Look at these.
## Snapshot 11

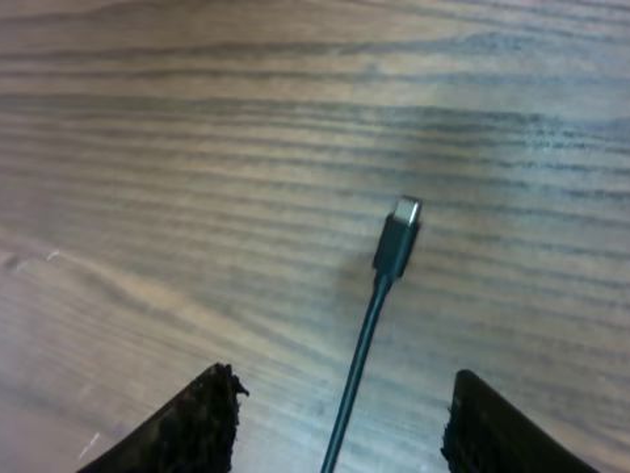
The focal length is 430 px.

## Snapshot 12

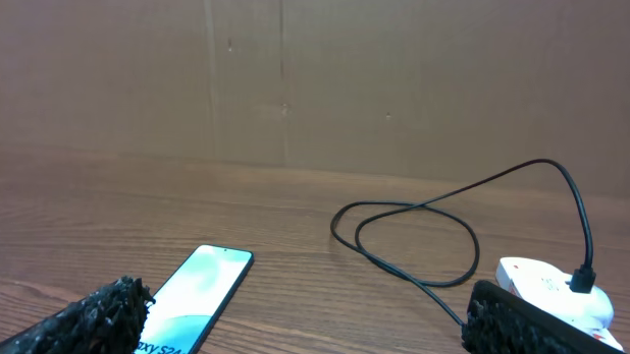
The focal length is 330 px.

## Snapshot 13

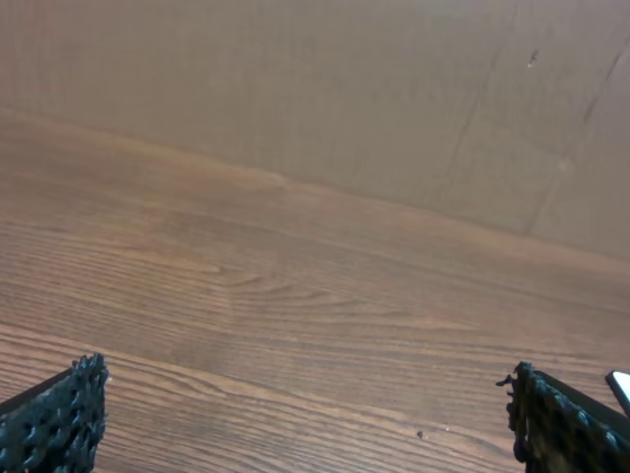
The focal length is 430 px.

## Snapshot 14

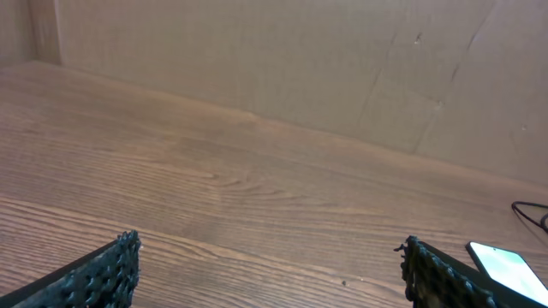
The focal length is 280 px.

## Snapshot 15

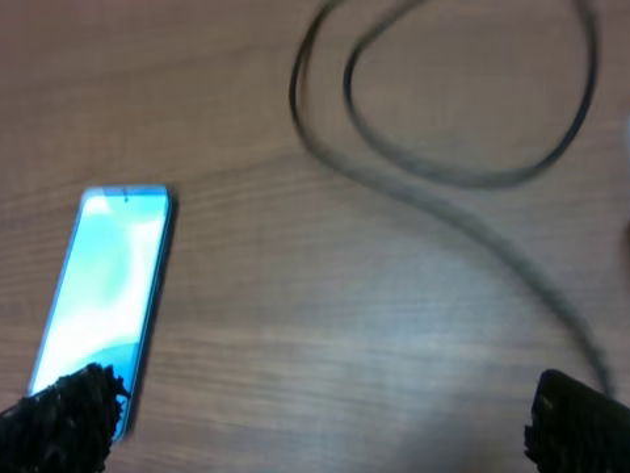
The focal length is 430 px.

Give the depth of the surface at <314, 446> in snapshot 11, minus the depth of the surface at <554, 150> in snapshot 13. -0.397 meters
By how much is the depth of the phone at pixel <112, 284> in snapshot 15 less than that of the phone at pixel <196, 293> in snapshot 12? 0.055 meters
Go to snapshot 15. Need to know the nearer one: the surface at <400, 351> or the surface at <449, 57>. The surface at <400, 351>
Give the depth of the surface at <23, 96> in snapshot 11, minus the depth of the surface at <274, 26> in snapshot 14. -0.329 meters
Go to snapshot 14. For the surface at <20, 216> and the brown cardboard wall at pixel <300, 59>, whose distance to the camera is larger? The brown cardboard wall at pixel <300, 59>
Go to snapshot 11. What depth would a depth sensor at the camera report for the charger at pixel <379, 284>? 0.155 meters
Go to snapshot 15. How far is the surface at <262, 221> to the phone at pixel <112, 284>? 0.110 meters
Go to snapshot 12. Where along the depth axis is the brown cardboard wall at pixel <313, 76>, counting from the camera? 0.581 meters
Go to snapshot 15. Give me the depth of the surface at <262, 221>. 0.282 meters
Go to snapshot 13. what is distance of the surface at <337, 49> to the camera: 0.527 meters
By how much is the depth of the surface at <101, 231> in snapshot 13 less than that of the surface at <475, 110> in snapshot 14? 0.177 meters
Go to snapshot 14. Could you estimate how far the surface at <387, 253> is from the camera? 0.336 meters
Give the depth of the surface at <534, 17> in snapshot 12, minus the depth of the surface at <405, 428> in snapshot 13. 0.194 meters
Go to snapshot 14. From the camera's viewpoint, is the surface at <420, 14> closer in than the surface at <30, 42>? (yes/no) Yes
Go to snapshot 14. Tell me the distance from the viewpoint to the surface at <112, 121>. 0.450 meters
